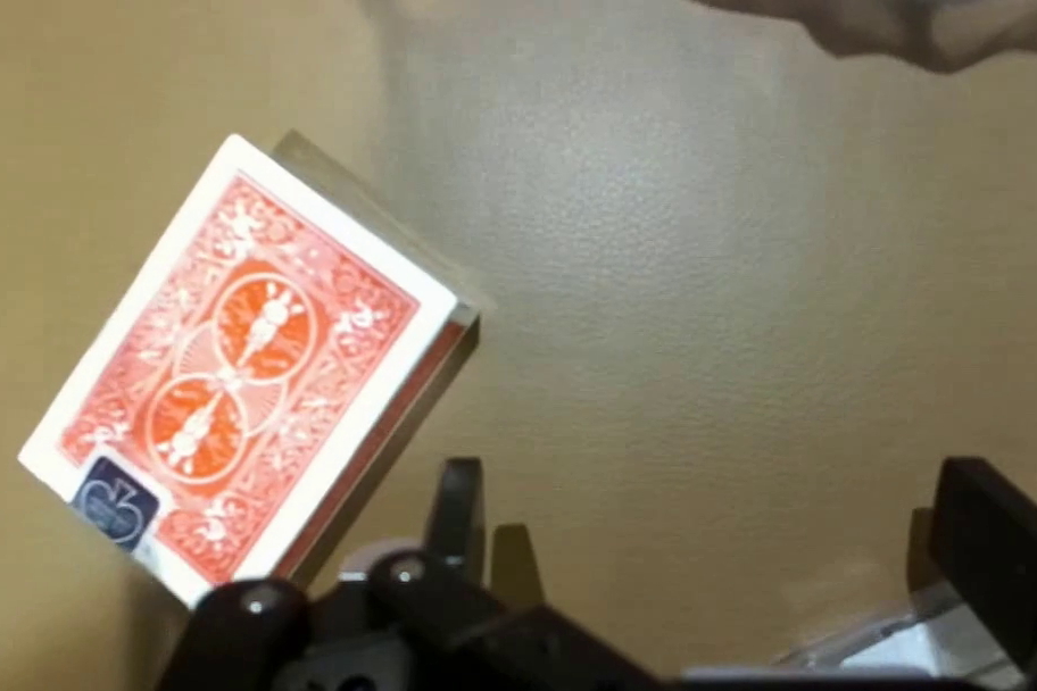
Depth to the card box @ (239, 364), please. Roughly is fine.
about 0.19 meters
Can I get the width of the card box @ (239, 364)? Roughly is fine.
about 0.07 meters
